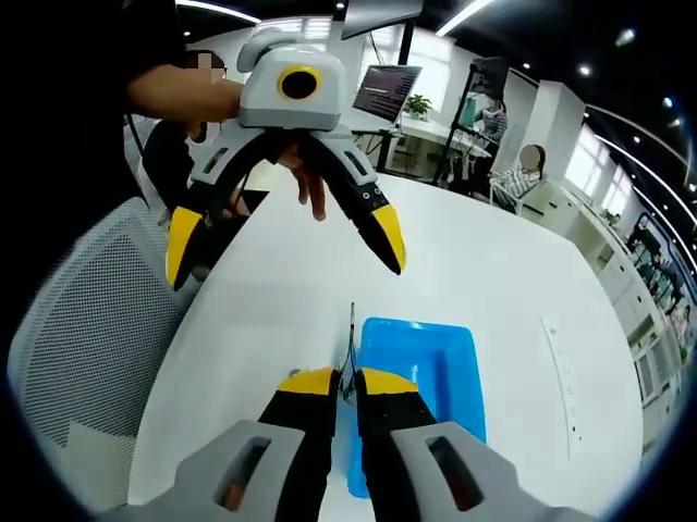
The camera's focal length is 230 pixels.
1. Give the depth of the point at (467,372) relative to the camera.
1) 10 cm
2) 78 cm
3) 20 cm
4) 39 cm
3
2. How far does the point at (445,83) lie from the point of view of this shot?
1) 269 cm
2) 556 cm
1
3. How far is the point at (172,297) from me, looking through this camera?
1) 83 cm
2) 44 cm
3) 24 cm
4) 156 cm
3
